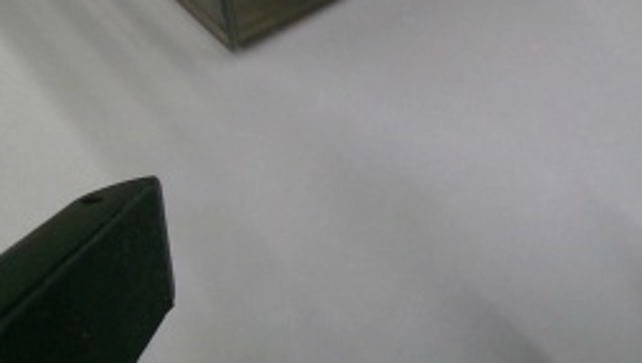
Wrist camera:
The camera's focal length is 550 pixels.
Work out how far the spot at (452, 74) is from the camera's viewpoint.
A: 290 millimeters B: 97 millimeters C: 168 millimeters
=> C: 168 millimeters
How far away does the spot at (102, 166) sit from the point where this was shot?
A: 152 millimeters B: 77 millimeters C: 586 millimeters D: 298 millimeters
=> A: 152 millimeters
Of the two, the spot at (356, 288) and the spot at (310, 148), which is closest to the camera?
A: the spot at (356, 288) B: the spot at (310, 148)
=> A: the spot at (356, 288)
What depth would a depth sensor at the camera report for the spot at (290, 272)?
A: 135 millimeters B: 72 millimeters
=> A: 135 millimeters
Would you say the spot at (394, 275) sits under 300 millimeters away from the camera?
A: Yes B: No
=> A: Yes
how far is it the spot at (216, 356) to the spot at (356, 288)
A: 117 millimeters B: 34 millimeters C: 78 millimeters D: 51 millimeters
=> B: 34 millimeters
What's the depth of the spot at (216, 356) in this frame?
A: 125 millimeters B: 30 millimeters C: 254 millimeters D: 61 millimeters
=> A: 125 millimeters
